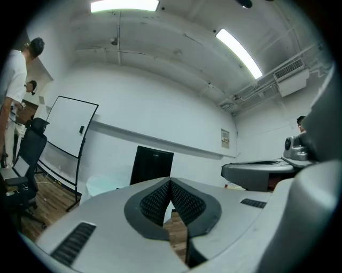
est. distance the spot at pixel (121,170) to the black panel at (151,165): 81 cm
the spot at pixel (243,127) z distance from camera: 215 cm
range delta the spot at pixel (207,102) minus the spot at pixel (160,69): 54 cm
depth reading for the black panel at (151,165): 78 cm
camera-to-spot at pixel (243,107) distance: 204 cm
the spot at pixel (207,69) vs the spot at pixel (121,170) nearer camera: The spot at pixel (121,170)
